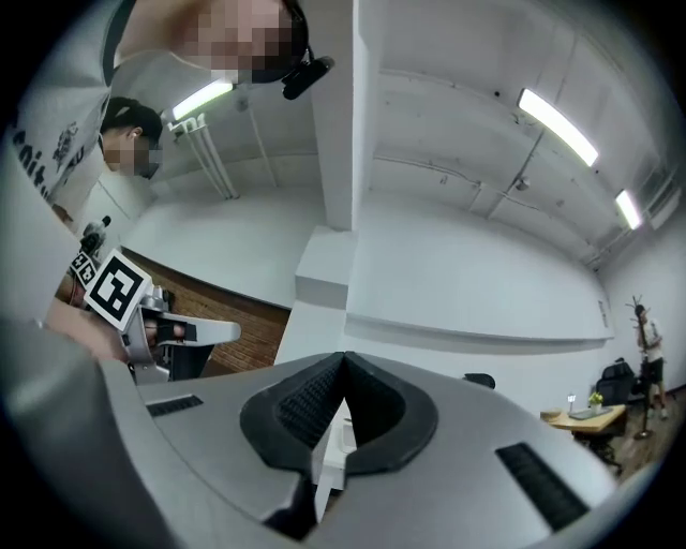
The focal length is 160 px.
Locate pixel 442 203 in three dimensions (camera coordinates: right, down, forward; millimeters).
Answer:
(1301, -937, 1873)

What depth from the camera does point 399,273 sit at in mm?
1370

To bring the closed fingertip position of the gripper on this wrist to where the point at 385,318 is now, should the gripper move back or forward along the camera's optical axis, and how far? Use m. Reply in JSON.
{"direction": "forward", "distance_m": 1.072}

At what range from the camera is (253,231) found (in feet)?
5.677

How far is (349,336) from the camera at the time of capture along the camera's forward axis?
1.269 m

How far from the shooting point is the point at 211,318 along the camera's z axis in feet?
4.436

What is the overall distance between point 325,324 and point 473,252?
66.50 inches

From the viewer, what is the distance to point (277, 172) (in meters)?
1.992

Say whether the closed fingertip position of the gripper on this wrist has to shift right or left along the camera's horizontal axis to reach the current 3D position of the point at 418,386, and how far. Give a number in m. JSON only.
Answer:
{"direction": "right", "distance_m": 0.041}

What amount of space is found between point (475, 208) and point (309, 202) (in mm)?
2228

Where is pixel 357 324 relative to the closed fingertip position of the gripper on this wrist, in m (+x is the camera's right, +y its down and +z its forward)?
(0.114, 0.374, 1.208)

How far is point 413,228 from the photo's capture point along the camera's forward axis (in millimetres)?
1641

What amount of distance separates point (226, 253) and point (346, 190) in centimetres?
148.0

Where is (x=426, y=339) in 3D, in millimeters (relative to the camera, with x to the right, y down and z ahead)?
(689, 560, 1233)

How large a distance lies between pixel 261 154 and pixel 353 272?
2.149 meters

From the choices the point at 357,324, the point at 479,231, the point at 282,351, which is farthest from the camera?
the point at 479,231

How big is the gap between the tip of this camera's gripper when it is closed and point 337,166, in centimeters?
110.1

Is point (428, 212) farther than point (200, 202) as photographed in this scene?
No

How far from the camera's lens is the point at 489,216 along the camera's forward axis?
173.0 cm

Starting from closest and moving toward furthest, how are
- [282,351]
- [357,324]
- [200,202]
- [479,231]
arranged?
1. [282,351]
2. [357,324]
3. [479,231]
4. [200,202]

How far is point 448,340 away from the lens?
1214 millimetres

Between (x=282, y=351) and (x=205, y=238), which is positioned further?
(x=205, y=238)

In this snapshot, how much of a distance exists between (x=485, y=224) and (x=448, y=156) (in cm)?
101.0

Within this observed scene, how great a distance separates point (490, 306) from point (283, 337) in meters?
1.803

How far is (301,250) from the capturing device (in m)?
1.559

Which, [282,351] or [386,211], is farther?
[386,211]

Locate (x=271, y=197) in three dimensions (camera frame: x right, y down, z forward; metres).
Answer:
(-1.029, -1.066, 2.053)
